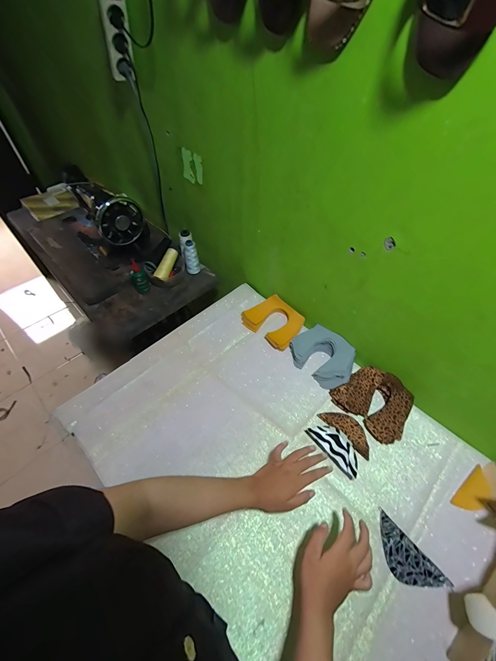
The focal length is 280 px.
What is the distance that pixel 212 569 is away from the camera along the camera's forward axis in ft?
1.584

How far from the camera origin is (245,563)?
0.490 metres

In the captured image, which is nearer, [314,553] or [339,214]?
[314,553]

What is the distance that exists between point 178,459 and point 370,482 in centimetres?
39.8

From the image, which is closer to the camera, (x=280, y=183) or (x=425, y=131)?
(x=425, y=131)

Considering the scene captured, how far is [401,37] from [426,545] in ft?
2.532

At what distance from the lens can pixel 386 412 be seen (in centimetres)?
63.7

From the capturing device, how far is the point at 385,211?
0.469 metres

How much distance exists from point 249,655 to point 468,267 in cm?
67.4

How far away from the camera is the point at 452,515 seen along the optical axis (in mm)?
539

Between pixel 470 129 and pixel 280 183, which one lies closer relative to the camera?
pixel 470 129

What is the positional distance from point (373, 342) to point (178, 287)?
59.6cm

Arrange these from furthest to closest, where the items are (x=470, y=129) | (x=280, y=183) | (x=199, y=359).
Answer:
1. (x=199, y=359)
2. (x=280, y=183)
3. (x=470, y=129)

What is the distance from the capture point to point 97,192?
80.4 cm

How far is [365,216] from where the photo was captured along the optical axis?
49.8cm

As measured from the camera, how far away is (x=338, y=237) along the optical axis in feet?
1.856

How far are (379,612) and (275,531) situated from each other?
195 millimetres

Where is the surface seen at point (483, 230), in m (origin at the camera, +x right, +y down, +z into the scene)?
(0.326, -0.138, 0.390)

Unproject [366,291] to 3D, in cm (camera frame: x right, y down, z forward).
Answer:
(24.9, -8.2, 59.0)

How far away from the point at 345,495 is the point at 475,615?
0.724ft

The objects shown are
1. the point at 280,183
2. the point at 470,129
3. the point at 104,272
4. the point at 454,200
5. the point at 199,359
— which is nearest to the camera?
the point at 470,129

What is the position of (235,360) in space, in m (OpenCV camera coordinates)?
(-0.034, 0.080, 0.744)

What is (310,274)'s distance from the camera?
0.691 meters
